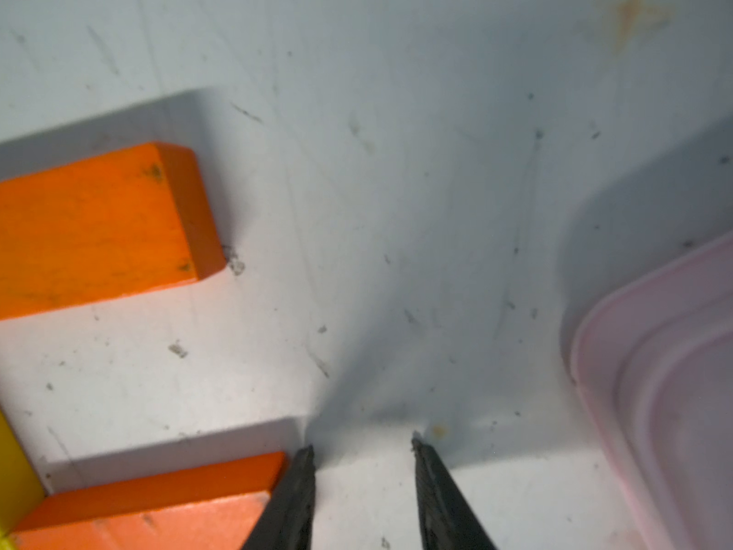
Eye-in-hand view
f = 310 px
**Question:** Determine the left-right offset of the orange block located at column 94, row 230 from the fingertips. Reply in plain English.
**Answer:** For the fingers to line up with the orange block located at column 94, row 230, the hand should shift 2.3in left.

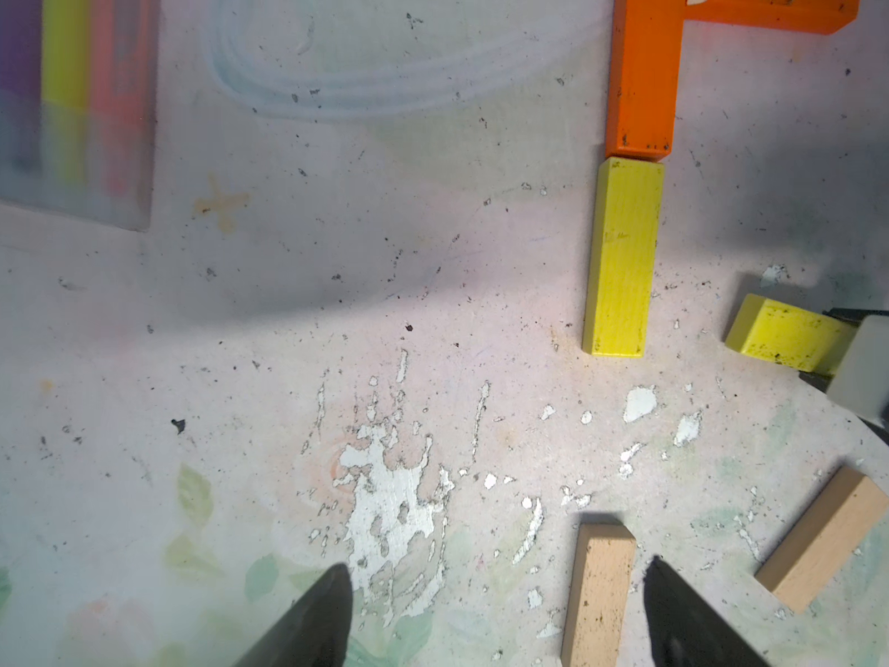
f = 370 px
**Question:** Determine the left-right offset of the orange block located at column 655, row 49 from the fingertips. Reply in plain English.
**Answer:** For the fingers to line up with the orange block located at column 655, row 49, the hand should shift 2.8in right.

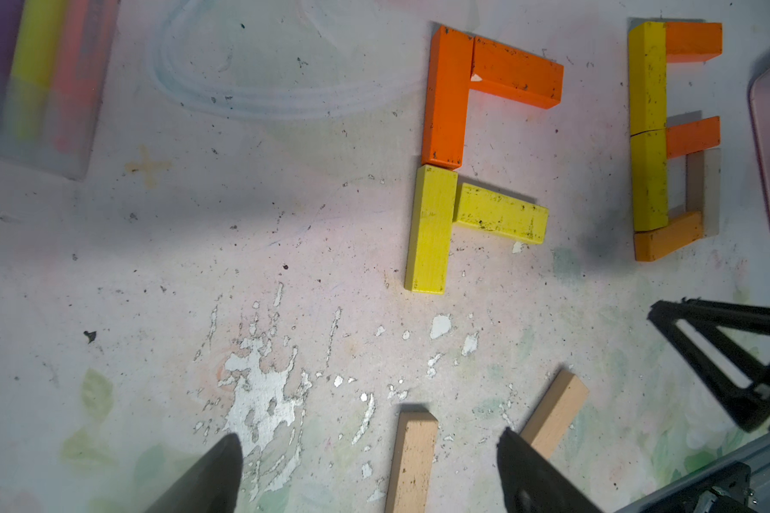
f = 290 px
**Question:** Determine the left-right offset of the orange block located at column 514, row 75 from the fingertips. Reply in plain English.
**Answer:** For the fingers to line up with the orange block located at column 514, row 75, the hand should shift 4.5in right.

